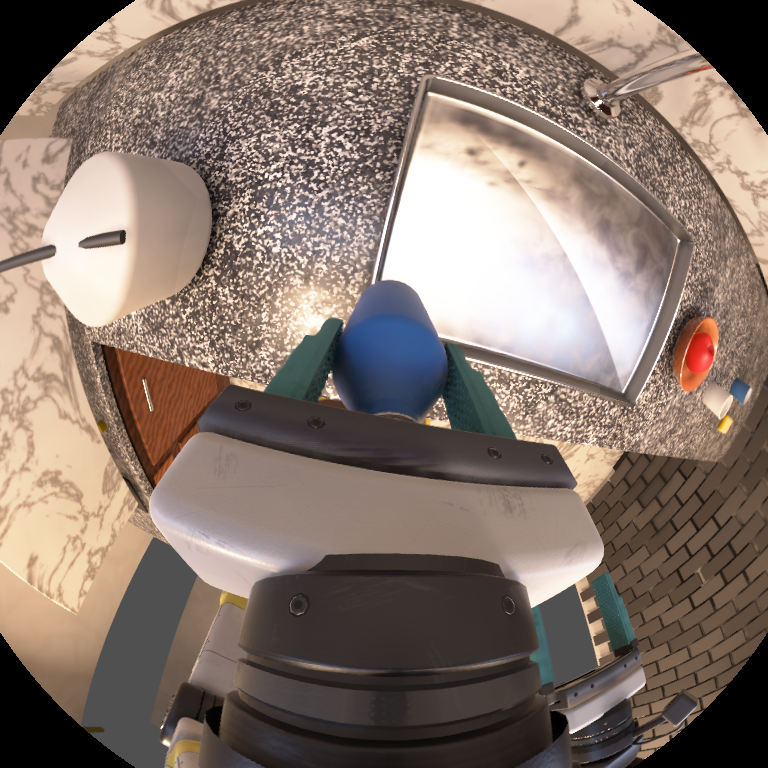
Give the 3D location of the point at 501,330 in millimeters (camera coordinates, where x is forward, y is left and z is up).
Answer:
(388, -179, 81)

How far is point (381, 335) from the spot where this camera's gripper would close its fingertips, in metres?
0.049

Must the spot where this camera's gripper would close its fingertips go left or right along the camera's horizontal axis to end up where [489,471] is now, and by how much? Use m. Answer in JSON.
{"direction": "right", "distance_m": 0.023}

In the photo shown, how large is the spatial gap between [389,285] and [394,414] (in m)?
0.162

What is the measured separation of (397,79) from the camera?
218 millimetres

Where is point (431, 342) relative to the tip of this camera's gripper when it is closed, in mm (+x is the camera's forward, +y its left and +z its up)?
(-42, -20, -3)

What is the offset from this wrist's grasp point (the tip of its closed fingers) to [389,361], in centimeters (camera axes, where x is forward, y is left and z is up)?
(-5.9, 0.3, -1.5)

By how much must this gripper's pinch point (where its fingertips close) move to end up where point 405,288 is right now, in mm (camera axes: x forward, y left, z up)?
(47, -14, 58)

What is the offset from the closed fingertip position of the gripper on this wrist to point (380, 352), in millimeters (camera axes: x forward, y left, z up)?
(-55, 7, -10)

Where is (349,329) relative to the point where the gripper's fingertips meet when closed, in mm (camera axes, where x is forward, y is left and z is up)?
(-34, 24, 5)

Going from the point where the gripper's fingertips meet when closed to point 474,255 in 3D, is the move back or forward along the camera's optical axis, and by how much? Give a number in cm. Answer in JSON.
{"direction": "forward", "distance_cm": 15.3}

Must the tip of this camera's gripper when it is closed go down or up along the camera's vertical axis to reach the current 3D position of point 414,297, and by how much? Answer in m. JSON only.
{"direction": "up", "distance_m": 0.044}

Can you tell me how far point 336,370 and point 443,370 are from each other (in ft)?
0.190

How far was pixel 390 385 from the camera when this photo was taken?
118 millimetres

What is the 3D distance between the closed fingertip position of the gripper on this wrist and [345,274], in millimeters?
240

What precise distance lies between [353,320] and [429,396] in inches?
2.67

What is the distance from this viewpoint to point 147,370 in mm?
739

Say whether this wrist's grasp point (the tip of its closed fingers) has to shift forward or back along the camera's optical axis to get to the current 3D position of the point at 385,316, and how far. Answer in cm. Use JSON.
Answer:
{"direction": "back", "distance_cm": 4.0}

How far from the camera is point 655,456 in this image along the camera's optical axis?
1384 mm

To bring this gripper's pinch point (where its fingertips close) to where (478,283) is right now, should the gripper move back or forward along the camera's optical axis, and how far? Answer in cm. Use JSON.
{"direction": "forward", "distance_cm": 17.2}
